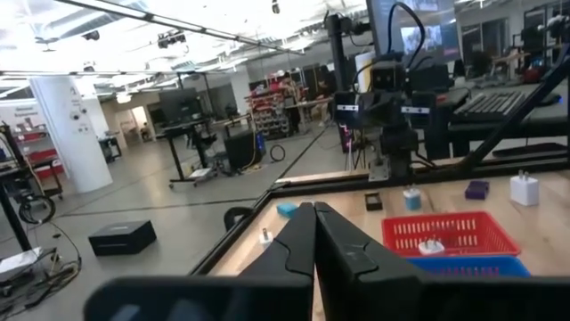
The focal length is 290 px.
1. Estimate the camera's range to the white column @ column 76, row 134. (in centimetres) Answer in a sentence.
Relative to the camera, the white column @ column 76, row 134 sits at a depth of 462.6 cm.
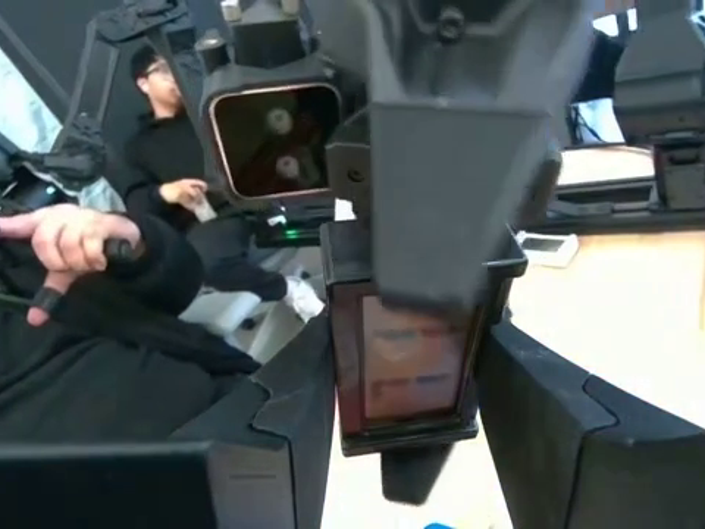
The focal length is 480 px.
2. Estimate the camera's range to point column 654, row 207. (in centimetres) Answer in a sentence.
Relative to the camera, point column 654, row 207 sits at a depth of 44.6 cm.
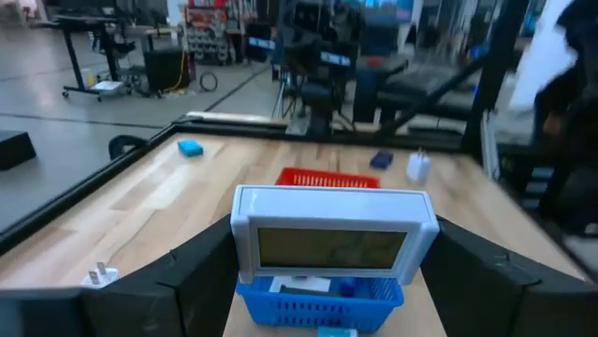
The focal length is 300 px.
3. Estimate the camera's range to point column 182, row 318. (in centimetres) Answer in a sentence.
Relative to the camera, point column 182, row 318 sits at a depth of 6.0 cm.
